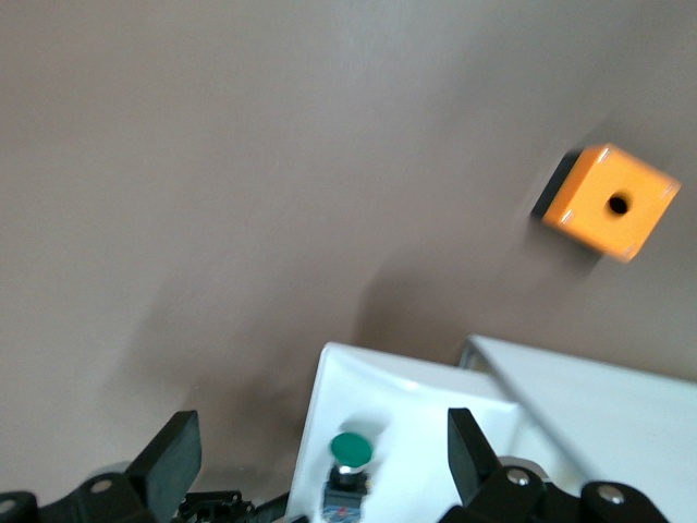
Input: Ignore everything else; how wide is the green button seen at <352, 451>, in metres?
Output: Just about 0.035 metres.
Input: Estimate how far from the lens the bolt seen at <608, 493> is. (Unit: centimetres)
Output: Depth: 9.5 centimetres.
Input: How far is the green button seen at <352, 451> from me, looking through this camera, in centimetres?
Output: It's roughly 35.9 centimetres from the lens.
